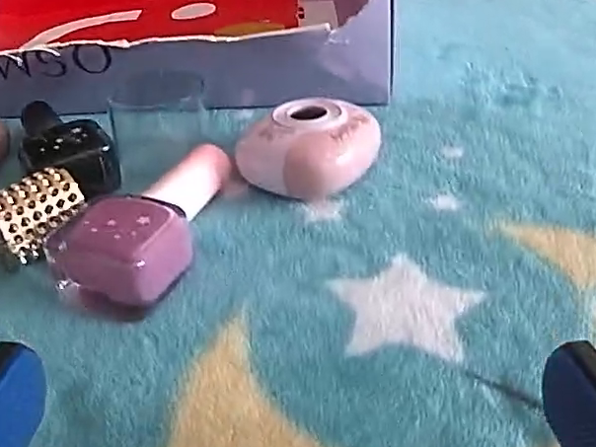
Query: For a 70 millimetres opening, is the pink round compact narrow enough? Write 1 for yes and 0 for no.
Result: 1
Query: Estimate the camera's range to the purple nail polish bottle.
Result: Around 157 millimetres.
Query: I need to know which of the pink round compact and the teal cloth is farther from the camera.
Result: The pink round compact.
